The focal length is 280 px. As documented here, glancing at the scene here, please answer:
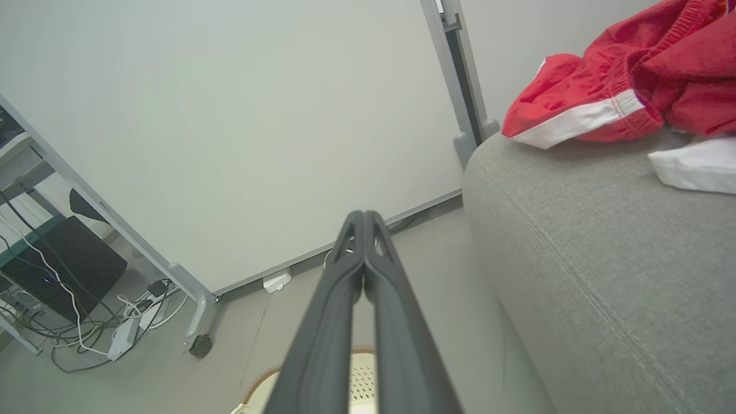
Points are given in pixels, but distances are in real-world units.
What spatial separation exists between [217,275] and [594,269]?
3.285 feet

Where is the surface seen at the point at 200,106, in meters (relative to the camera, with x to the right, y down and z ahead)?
(-0.391, -0.233, 0.656)

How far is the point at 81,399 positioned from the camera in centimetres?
94.9

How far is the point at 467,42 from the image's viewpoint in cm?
62.2

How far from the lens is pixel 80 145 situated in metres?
0.683

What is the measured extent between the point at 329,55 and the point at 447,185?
459 millimetres

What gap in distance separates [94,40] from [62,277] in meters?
1.425

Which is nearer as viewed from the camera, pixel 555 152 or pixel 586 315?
pixel 586 315

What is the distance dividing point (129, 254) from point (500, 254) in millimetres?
2388

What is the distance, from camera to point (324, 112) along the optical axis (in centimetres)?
68.2

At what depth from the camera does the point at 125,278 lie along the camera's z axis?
65.99 inches

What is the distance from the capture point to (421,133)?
0.725 meters

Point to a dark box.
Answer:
(75,271)

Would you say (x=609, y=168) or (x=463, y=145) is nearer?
(x=609, y=168)

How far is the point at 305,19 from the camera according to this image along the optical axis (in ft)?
1.913

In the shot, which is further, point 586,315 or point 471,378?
point 471,378

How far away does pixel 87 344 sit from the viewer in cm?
123.8

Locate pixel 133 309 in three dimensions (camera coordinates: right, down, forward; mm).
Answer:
(-1085, 489, 1271)
